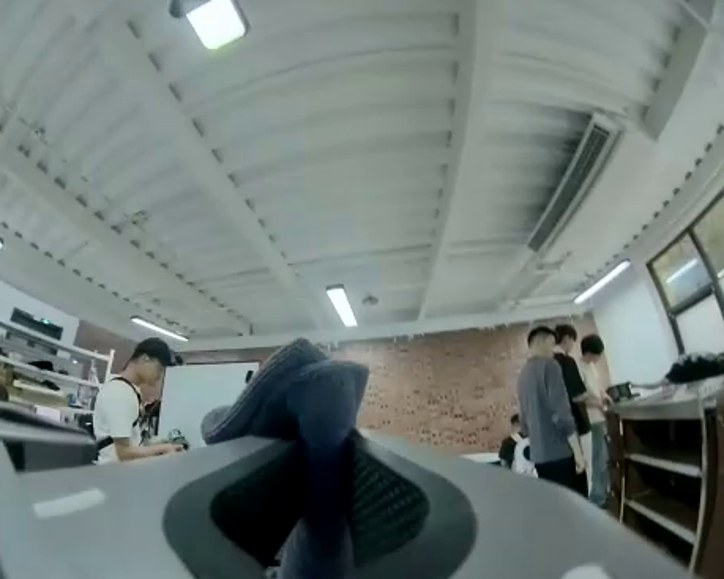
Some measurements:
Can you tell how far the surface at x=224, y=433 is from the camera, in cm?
8.2
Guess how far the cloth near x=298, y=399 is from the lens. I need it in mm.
86
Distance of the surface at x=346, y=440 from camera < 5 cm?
no
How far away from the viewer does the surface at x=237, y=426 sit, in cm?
8.3
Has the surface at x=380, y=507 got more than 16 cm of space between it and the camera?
no
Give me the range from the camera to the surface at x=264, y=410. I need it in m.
0.085
